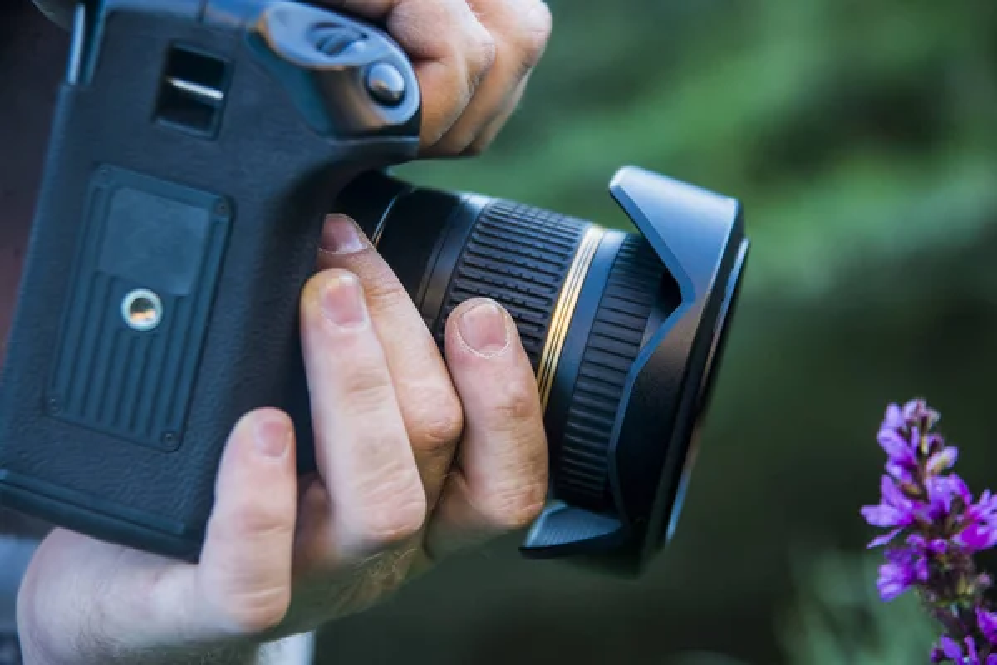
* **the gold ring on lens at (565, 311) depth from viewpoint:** 59.1 centimeters.
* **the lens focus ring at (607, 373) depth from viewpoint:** 58.7 centimeters.
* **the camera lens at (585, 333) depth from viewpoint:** 58.8 centimeters.
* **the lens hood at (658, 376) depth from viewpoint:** 57.5 centimeters.
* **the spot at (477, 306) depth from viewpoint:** 57.3 centimeters.
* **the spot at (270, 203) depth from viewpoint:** 51.8 centimeters.
